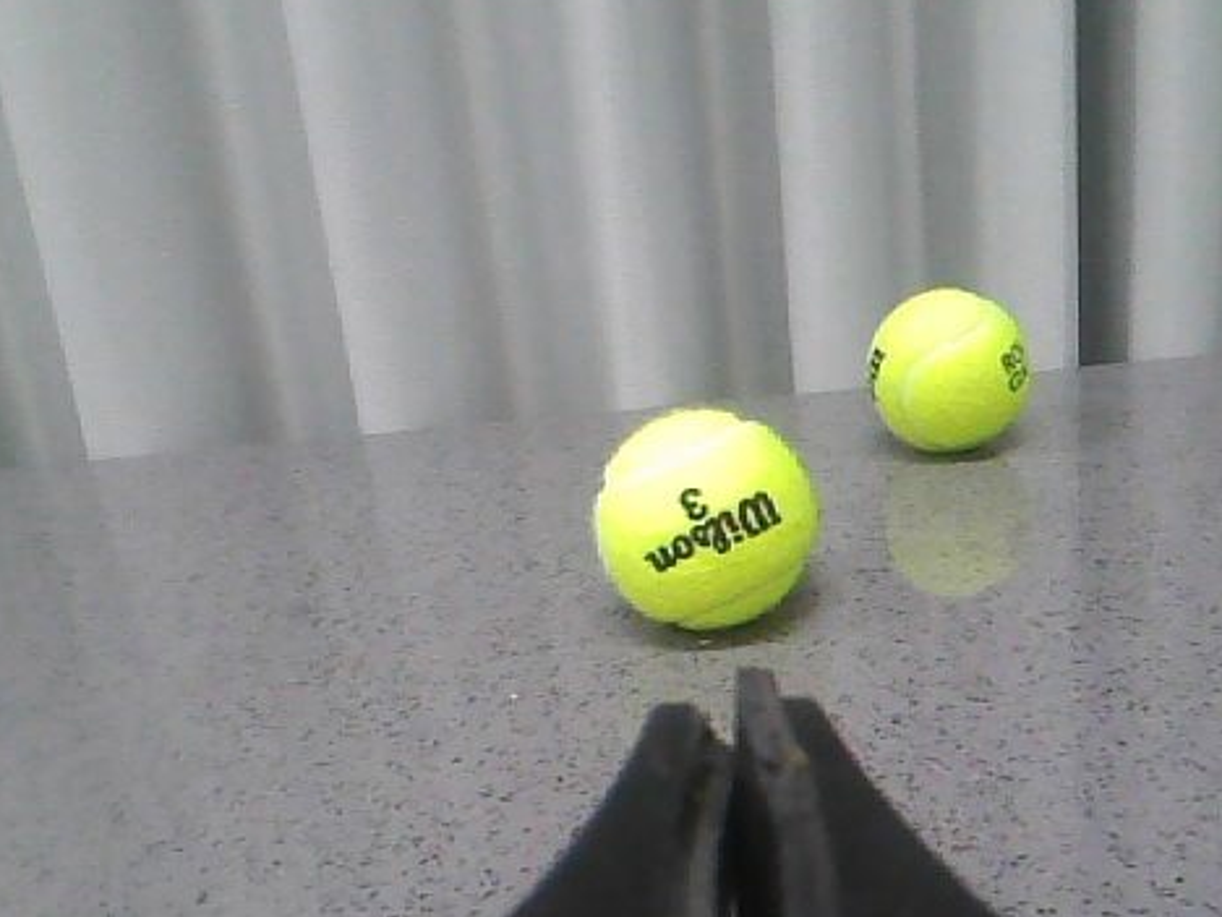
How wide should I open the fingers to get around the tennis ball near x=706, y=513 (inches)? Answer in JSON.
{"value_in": 2.6}
